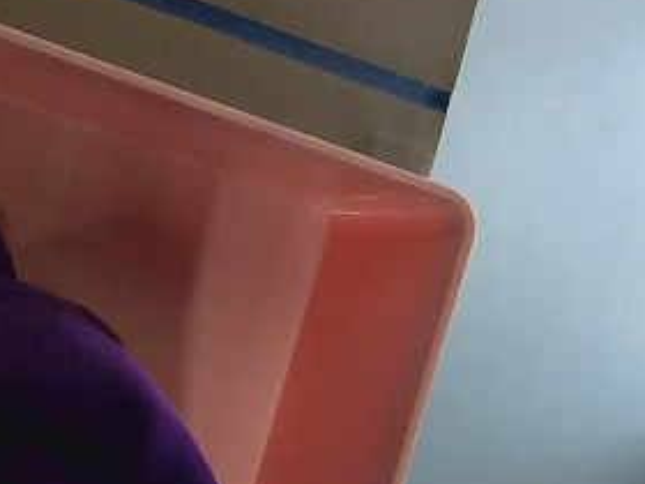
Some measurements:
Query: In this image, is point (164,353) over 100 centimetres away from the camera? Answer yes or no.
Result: No.
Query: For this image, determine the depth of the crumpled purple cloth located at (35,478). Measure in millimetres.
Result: 424 millimetres.
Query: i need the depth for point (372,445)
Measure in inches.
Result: 16.2 inches.
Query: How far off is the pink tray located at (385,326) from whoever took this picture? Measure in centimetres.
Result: 42.8 centimetres.
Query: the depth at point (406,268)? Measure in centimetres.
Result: 42.5 centimetres.
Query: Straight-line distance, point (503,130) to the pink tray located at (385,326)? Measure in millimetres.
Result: 1021 millimetres.
